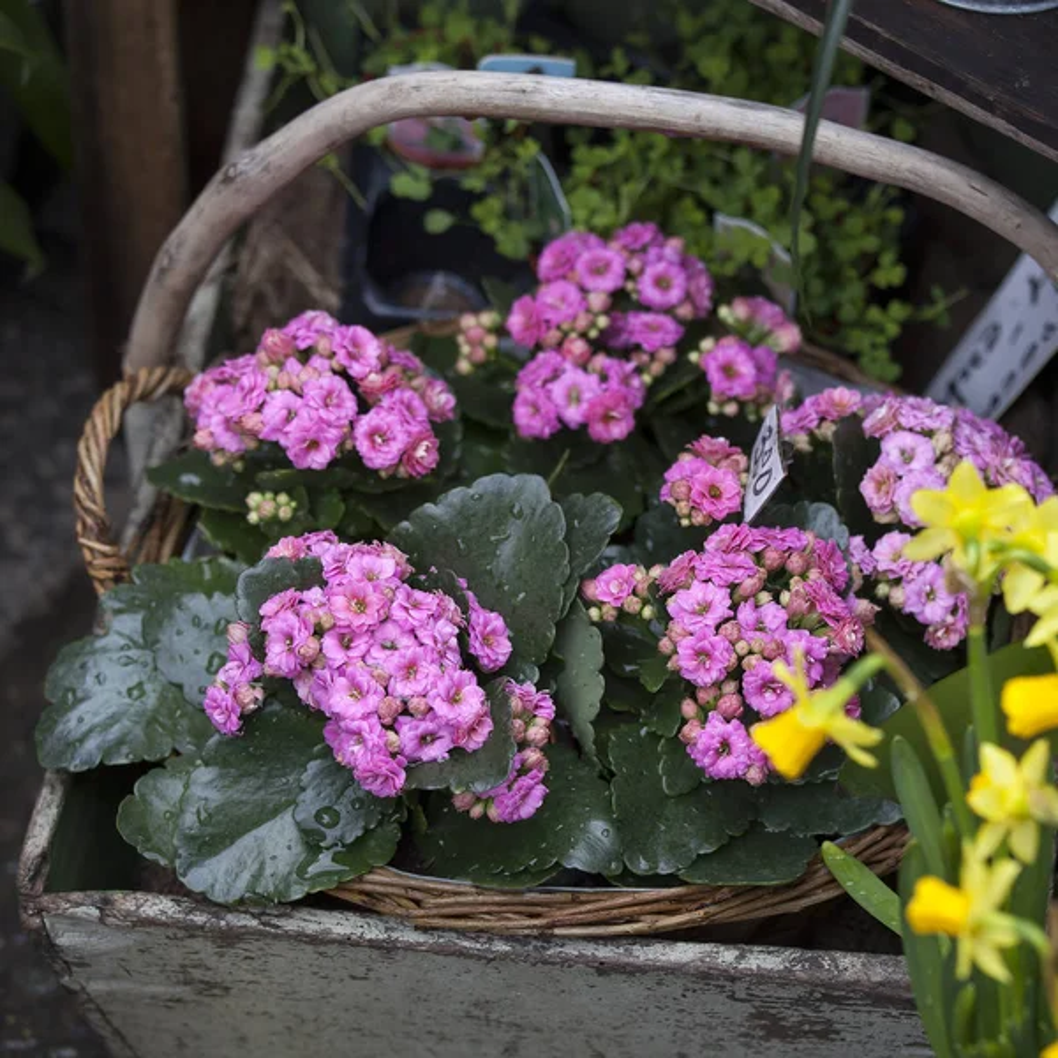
Question: Looking at this picture, how long is the woven basket handle at (96, 468)?
Answer: About 3.7 in

Question: is the green kalanchoe leaf at (256, 815) over 2 in wide
Yes or no?
Answer: Yes

Question: Please estimate how far the dark green leaf at (951, 716) lies from the white price tag at (764, 466).
Answer: About 5.1 in

